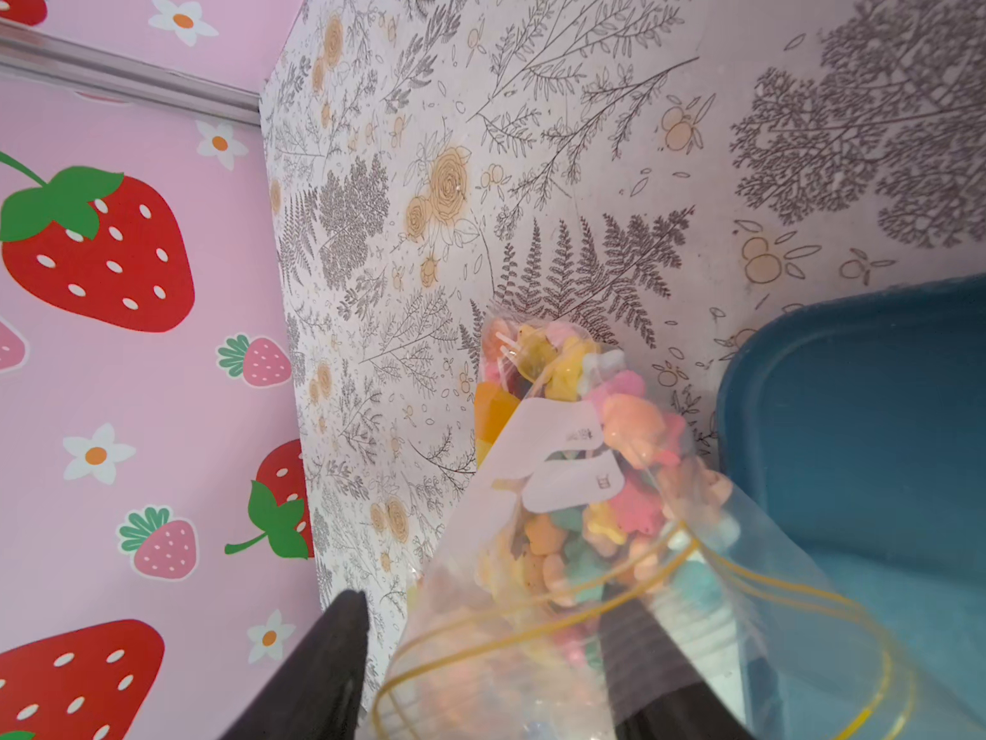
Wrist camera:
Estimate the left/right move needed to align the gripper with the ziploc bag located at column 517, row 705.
right: 0.5 cm

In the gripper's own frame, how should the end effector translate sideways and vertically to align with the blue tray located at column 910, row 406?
right: 12.5 cm, then up: 2.4 cm

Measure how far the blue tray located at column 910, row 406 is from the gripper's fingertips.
about 13.5 cm

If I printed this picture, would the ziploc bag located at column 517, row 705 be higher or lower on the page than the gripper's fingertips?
lower

